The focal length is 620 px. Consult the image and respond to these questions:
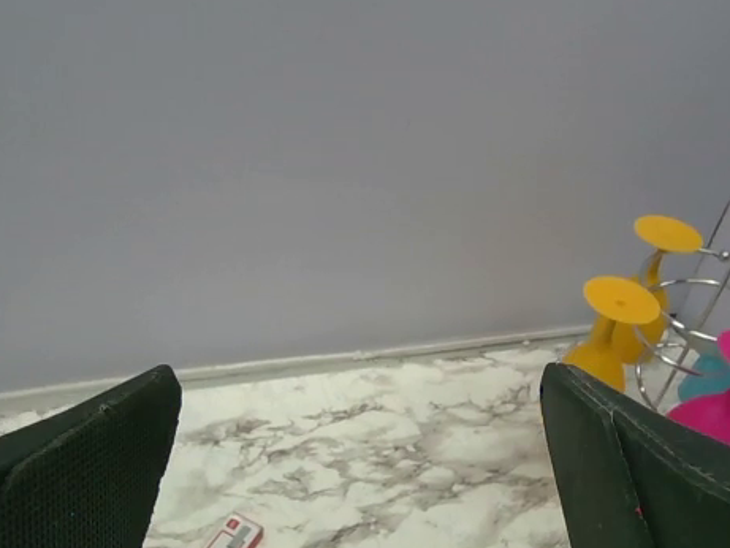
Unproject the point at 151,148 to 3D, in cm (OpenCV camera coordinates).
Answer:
(-21.3, -12.5, 63.4)

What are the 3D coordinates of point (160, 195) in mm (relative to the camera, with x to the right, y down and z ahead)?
(-214, -82, 665)

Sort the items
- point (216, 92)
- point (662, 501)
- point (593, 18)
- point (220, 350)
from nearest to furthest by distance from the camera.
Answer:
1. point (662, 501)
2. point (216, 92)
3. point (593, 18)
4. point (220, 350)

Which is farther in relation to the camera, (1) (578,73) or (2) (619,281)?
(1) (578,73)

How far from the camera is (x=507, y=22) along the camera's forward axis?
0.666m

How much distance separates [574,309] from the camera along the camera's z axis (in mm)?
955

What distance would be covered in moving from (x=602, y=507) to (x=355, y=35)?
1.948ft

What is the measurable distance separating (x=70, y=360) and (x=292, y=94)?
0.411m

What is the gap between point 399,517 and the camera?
64.3cm

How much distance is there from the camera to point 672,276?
0.977 meters

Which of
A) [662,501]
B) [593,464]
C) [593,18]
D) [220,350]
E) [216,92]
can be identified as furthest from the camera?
[220,350]

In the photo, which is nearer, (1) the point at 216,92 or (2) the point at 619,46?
(1) the point at 216,92

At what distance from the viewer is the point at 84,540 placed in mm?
102

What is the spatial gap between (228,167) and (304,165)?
0.082m

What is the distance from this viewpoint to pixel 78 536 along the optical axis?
99 mm

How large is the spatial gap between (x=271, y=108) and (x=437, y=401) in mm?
411

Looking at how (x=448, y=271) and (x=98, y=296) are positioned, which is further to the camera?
(x=448, y=271)

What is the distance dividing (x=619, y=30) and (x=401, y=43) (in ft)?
0.871

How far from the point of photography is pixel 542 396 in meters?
0.147

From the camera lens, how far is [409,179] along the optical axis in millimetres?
741

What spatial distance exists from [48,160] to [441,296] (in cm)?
50.0

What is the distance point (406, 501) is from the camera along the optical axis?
659 mm

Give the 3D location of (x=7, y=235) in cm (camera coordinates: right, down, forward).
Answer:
(-36.2, -3.9, 64.1)
